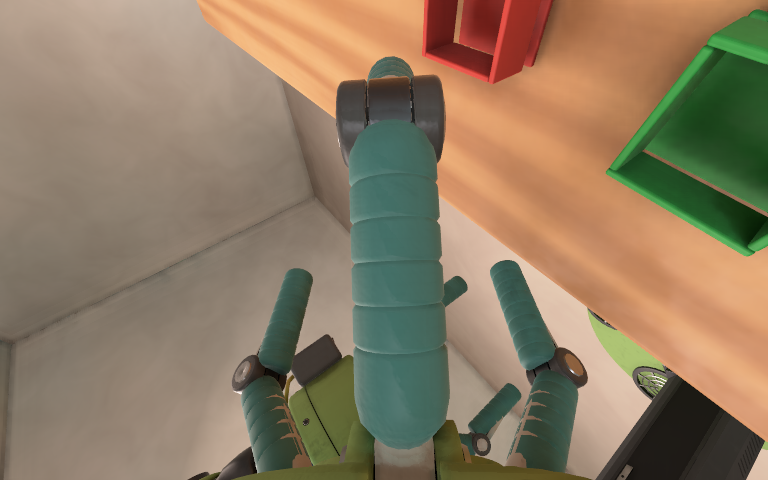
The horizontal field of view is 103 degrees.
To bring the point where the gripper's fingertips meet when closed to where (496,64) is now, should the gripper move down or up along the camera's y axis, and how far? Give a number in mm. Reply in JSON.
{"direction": "up", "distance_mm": 72}

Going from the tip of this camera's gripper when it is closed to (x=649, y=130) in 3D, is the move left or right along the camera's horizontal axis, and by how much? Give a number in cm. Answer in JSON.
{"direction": "right", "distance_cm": 8.5}

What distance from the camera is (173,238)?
9.819ft

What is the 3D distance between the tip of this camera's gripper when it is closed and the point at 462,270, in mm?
1745

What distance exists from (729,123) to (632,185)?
3.5 cm

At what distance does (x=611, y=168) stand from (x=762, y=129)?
1.67 inches

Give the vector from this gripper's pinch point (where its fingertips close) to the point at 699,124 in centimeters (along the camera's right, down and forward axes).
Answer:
(11.1, -3.7, -1.8)

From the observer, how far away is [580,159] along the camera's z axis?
6.28 inches

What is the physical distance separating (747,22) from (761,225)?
0.064m

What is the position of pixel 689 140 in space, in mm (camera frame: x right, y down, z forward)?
(118, -38, 119)

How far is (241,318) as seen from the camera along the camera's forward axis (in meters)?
2.738

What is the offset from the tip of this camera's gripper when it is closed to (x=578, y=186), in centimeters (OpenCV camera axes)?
(10.0, -2.3, 3.5)

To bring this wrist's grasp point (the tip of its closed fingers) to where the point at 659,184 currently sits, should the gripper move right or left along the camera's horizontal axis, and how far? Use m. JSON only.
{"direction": "right", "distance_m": 0.098}

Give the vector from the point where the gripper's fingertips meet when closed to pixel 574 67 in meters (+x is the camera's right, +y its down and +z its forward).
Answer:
(0.081, -0.073, 0.009)

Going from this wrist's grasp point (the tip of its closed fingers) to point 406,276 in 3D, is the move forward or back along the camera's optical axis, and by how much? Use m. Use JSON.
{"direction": "back", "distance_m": 0.092}

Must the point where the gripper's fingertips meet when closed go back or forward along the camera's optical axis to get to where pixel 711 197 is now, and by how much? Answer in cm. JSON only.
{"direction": "back", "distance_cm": 2.1}

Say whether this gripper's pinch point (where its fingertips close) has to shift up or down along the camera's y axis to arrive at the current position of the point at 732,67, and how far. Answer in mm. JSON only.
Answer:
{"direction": "up", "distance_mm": 51}

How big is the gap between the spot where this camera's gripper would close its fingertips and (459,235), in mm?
1574

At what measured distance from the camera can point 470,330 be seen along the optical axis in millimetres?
2109

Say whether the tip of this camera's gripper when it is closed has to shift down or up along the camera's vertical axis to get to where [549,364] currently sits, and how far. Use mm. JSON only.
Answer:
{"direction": "down", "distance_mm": 51}
